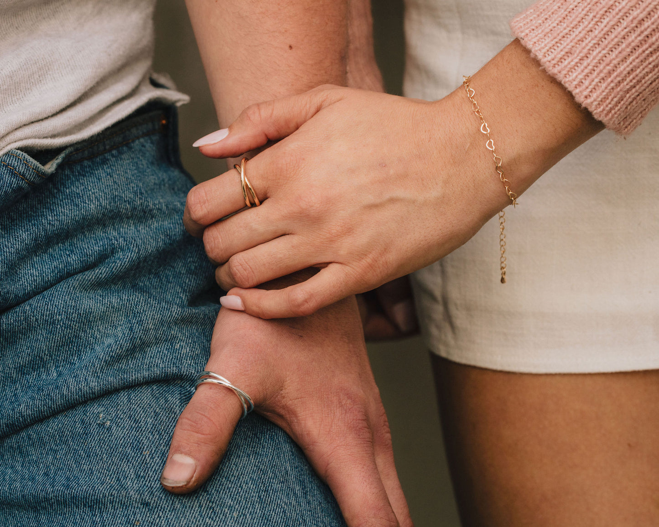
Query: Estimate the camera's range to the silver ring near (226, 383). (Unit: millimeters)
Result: 256 mm.
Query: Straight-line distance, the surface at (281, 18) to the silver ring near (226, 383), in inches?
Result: About 5.8 in.
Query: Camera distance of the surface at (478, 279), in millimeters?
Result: It's roughly 324 mm from the lens.
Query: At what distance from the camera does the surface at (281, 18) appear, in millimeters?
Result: About 286 mm.
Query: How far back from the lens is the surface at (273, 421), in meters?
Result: I'd say 0.274 m.
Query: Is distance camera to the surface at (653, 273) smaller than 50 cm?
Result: Yep
